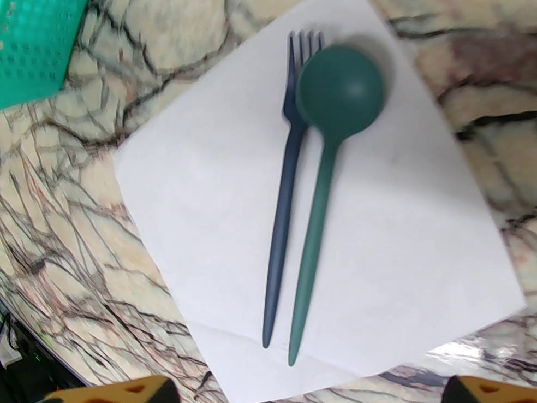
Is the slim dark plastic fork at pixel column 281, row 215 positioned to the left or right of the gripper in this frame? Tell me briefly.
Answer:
Confirmed: left.
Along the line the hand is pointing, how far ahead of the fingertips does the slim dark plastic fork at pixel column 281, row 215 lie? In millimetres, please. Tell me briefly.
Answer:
Around 106 mm forward.
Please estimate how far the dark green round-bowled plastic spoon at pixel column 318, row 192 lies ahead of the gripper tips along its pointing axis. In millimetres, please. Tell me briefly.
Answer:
Still 104 mm.
